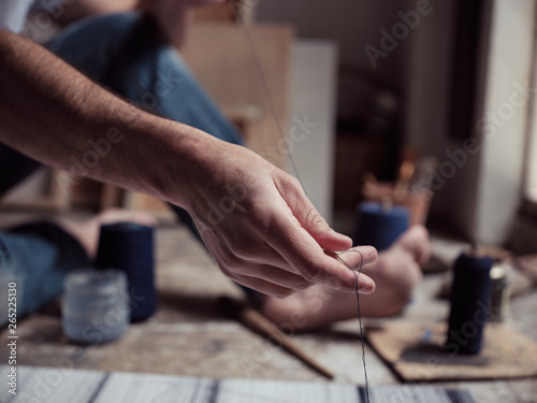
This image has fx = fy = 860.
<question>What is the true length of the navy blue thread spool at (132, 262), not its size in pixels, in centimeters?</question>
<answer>Estimated 14.1 cm.</answer>
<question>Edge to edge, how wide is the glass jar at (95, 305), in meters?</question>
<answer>I'd say 0.088 m.</answer>
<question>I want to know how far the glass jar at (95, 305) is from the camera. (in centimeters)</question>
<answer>It's about 113.4 cm away.</answer>
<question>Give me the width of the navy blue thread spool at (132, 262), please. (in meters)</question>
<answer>The navy blue thread spool at (132, 262): about 0.084 m.</answer>
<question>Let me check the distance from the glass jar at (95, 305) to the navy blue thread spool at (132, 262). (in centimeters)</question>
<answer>Straight line: 11.1 cm.</answer>
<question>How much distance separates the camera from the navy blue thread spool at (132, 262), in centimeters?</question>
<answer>122.7 cm or so.</answer>
